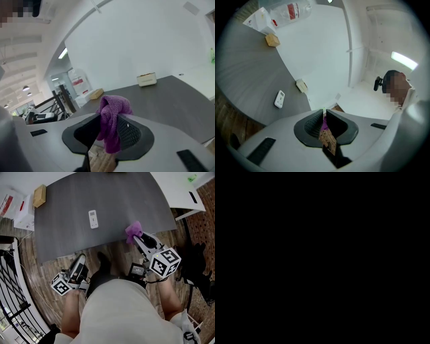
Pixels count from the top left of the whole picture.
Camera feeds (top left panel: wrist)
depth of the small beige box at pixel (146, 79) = 0.590 meters
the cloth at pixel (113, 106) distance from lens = 0.104 meters
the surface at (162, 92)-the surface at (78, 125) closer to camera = The surface at (78, 125)
